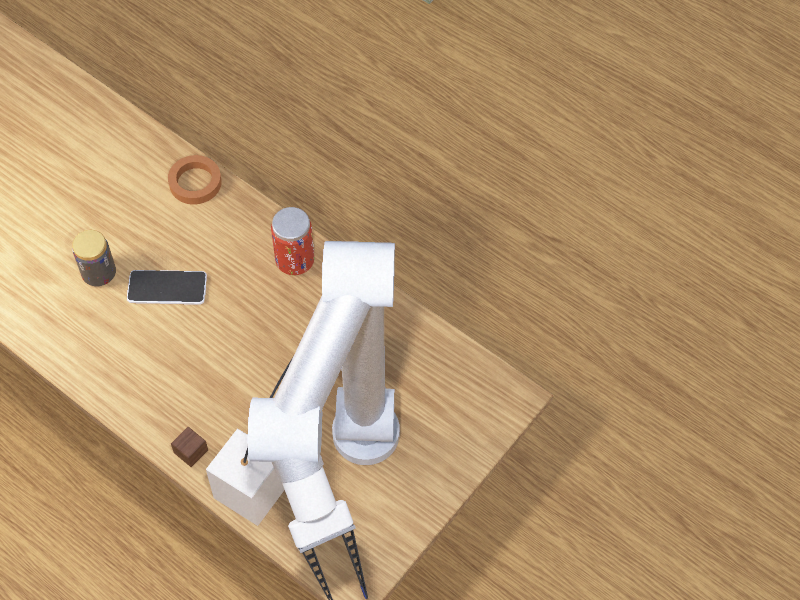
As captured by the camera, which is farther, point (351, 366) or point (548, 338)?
point (548, 338)

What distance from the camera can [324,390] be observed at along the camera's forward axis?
2.17 m

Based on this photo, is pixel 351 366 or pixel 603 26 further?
pixel 603 26

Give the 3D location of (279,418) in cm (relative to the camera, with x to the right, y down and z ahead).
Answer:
(-18.3, 18.0, 216.4)

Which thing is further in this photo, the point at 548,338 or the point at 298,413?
the point at 548,338

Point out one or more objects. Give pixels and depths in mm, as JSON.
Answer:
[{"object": "cube", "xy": [189, 446], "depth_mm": 2686}, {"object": "phone", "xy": [167, 287], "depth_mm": 2907}]

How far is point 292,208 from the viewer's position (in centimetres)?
284.5

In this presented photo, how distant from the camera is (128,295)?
2897 mm

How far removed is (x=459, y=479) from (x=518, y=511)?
2.584 feet

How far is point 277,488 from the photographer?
2.65 meters

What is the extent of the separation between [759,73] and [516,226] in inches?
35.61

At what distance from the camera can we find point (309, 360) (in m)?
2.16

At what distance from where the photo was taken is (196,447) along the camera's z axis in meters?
2.69

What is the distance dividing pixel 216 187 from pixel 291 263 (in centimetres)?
26.9

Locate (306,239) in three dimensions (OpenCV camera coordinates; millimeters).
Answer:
(-186, -121, 2835)

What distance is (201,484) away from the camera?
106.23 inches

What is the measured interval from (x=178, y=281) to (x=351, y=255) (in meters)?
0.86

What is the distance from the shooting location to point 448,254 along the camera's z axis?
12.547ft
